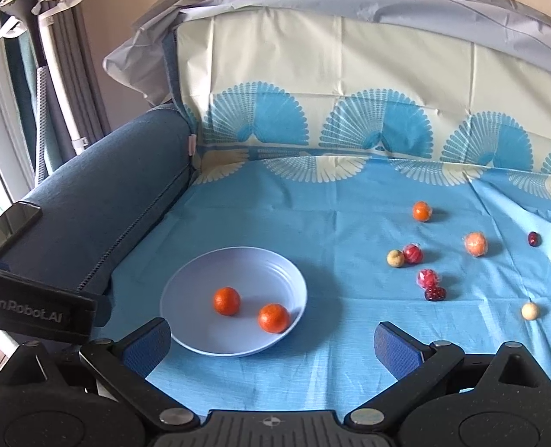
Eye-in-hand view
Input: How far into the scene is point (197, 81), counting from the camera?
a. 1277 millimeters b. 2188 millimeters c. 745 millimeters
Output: c
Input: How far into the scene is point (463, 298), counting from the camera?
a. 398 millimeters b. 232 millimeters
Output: a
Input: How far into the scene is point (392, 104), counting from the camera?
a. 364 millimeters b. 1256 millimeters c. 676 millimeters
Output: c
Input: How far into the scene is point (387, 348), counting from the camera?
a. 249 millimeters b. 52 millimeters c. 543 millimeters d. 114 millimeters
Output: d
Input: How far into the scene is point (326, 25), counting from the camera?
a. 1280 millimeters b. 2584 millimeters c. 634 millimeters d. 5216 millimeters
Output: c
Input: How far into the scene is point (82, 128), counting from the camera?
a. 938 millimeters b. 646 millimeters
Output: a
